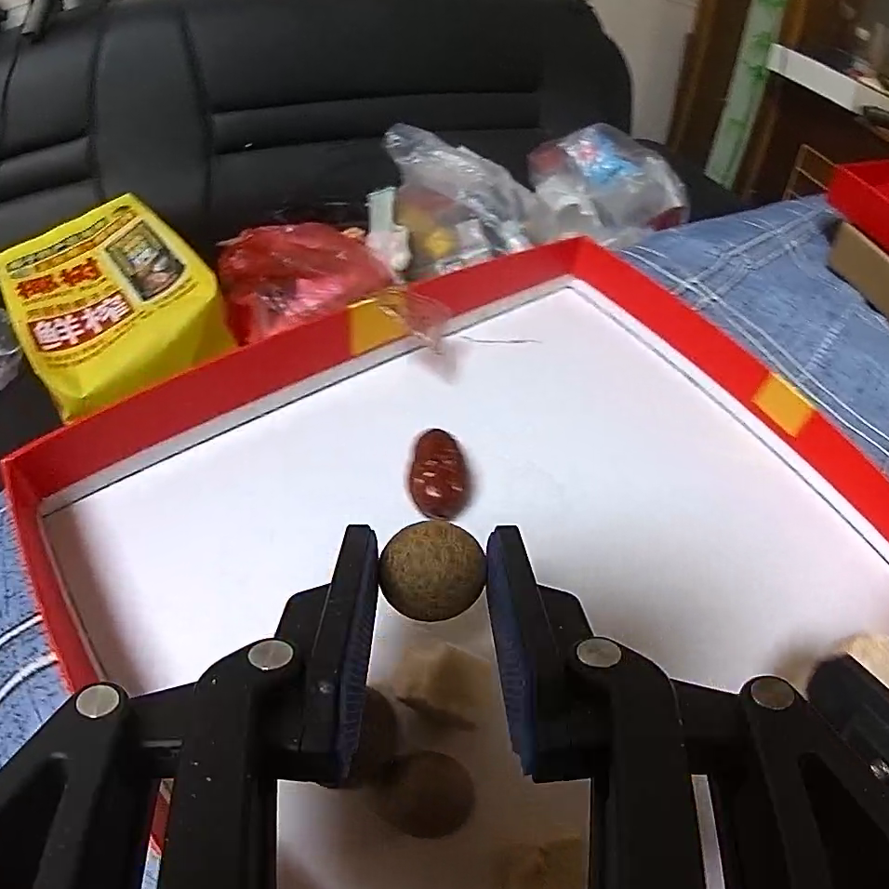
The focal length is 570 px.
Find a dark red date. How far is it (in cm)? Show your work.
Pixel: (441, 475)
Edge pixels: (406, 474), (471, 474)
Size in pixels = 471 - 406 = 65 px
Real size ≈ 2.0 cm
Distance = focal length * real size / size in pixels = 570 * 2.0 / 65 = 17.5 cm
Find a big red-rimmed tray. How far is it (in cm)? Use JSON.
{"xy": [873, 475], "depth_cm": 18.4}
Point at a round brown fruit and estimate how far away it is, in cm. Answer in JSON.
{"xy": [431, 570], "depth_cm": 11.4}
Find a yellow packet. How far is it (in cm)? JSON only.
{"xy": [111, 298], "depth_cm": 58.7}
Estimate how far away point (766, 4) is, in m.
0.901
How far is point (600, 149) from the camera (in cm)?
82.3
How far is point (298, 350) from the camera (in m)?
0.189
